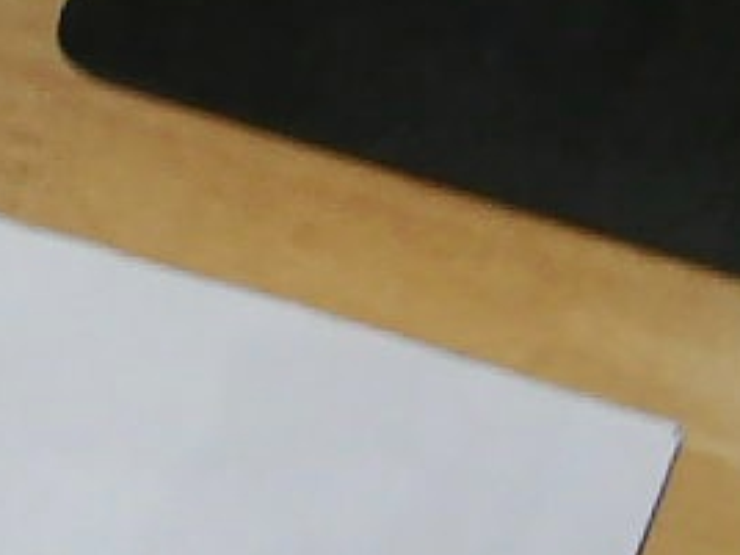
What is the Euclidean distance between pixel (724, 313) and pixel (503, 545) (cm)? 5.5 centimetres
What is the Euclidean distance between pixel (462, 100) and pixel (205, 222) (cm)? 5.8 centimetres
What is the Euclidean distance between pixel (484, 70) and pixel (349, 147) (cm)? 2.9 centimetres
At what distance from the camera does pixel (349, 147) appear (cm)? 27.1 centimetres
